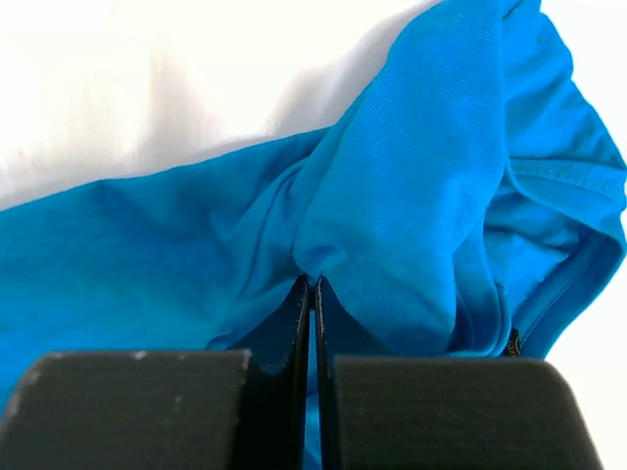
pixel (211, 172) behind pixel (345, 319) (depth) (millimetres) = 48
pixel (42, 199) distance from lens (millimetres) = 136
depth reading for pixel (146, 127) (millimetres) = 131
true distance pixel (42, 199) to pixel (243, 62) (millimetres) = 88
